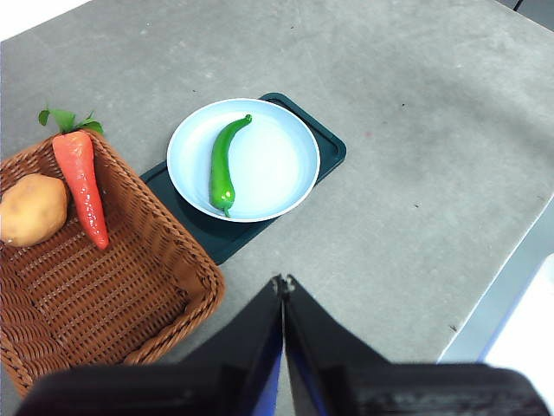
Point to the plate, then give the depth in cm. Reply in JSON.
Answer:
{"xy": [286, 165], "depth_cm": 54.9}

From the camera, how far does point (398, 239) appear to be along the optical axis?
19.99 inches

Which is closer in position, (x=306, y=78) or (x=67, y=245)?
(x=67, y=245)

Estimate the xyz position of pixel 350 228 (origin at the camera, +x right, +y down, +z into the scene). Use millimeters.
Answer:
(87, 26, 511)

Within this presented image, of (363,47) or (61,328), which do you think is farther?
(363,47)

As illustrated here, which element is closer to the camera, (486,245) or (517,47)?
(486,245)

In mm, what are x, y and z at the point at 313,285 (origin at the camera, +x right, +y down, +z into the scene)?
(36, 92, 468)

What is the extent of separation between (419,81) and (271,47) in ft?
0.843

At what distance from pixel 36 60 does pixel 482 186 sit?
27.72 inches

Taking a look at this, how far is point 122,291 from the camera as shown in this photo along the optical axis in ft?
1.437

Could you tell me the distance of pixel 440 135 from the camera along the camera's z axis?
604mm

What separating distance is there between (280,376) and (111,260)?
0.230 meters

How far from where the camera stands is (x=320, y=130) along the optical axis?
1.914 ft

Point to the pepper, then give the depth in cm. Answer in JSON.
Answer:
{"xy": [222, 165], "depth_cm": 51.9}

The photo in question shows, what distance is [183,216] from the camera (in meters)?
0.498

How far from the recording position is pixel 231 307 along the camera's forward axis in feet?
1.468

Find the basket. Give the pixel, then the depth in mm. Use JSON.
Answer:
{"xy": [95, 295], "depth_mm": 431}

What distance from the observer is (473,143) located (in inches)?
23.64

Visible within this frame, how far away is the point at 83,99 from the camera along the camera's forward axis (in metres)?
0.589

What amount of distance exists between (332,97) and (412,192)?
20.3 cm
